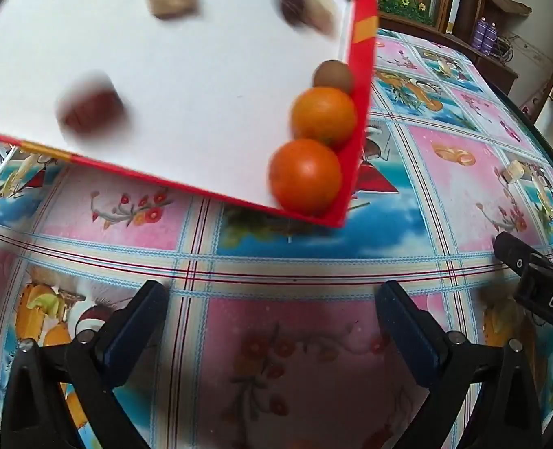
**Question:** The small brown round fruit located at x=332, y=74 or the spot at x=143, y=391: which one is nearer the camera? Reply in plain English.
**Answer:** The spot at x=143, y=391 is nearer.

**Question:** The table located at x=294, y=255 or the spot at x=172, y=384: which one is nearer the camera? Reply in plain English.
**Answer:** The spot at x=172, y=384 is nearer.

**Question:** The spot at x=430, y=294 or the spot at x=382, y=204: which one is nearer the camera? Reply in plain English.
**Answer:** The spot at x=430, y=294 is nearer.

